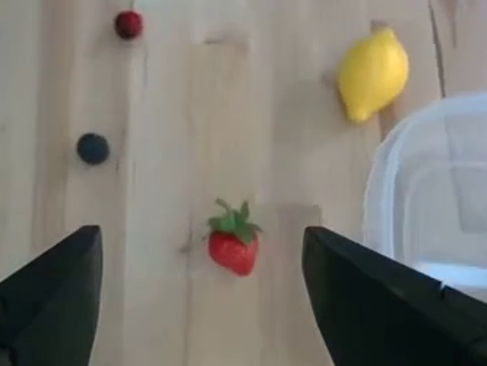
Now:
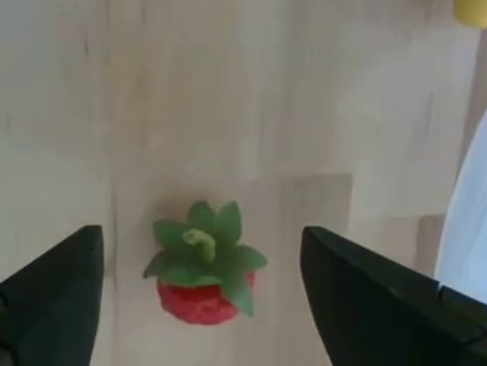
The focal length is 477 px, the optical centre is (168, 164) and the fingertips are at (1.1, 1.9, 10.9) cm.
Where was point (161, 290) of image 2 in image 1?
[210, 247]
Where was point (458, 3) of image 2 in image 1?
[349, 109]
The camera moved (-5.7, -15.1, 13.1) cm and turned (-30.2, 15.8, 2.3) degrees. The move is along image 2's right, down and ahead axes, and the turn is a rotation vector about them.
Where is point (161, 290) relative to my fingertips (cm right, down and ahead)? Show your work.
Match in image 1: (210, 247)
Lens distortion: small
Without the rotation = (210, 247) rotated by (30.2, -15.8, -2.3) degrees = (71, -14)
Disparity in y = -14 - 290 = -304 px
Pixels from centre = -14 - 164 = -178 px
Depth = (focal length · move down - pixels from centre · move ahead) / disparity = (477 · (-15.1) - (-178) · 13.1) / (-304) = (-7202.7 - (-2331.8)) / (-304) = -4870.9 / (-304) = 16.0 cm
Right of the camera = (x - centre x) · depth / focal length = (161 - 168) · 16.0 / 477 = -0.2 cm
Down from the camera = (y - centre y) · depth / focal length = (290 - 164) · 16.0 / 477 = 4.2 cm
From the fingertips = (right, down, depth) - fingertips = (-0.2, 4.2, 16.0) - (1.1, 1.9, 10.9) = (-1.3, 2.3, 5.1) cm
Between the fingers? no
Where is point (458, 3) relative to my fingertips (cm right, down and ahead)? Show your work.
Match in image 1: (349, 109)
Lens distortion: small
Without the rotation = (349, 109) rotated by (30.2, -15.8, -2.3) degrees = (223, -184)
Disparity in x = 223 - 458 = -235 px
Pixels from centre = 223 - 168 = 55 px
Depth = (focal length · move right - pixels from centre · move ahead) / disparity = (477 · (-5.7) - 55 · 13.1) / (-235) = (-2718.9 - 720.5) / (-235) = -3439.4 / (-235) = 14.6 cm
Right of the camera = (x - centre x) · depth / focal length = (458 - 168) · 14.6 / 477 = 8.9 cm
Down from the camera = (y - centre y) · depth / focal length = (3 - 164) · 14.6 / 477 = -4.9 cm
From the fingertips = (right, down, depth) - fingertips = (8.9, -4.9, 14.6) - (1.1, 1.9, 10.9) = (7.8, -6.8, 3.7) cm
Between the fingers? no
